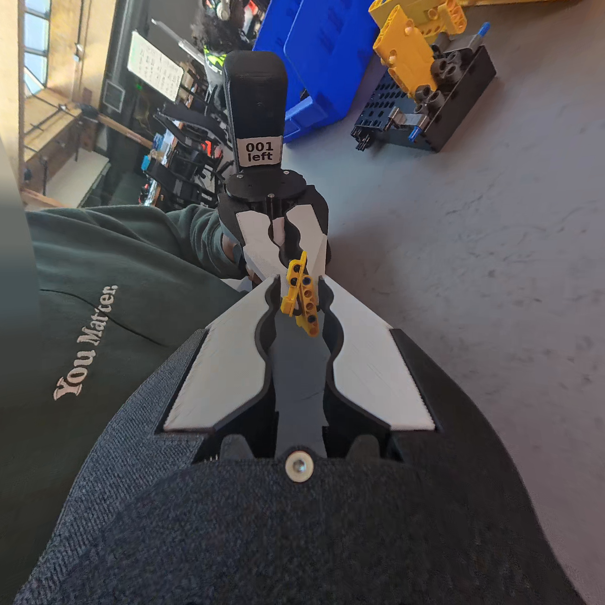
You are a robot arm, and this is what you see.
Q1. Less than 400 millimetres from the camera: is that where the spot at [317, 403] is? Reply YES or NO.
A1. YES.

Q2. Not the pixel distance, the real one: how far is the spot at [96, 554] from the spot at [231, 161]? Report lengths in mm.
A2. I'd say 4202 millimetres.

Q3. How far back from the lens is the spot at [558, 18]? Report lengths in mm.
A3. The depth is 158 millimetres.

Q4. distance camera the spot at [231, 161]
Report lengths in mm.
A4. Estimated at 3588 millimetres.

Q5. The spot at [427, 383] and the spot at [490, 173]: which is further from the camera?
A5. The spot at [490, 173] is farther.

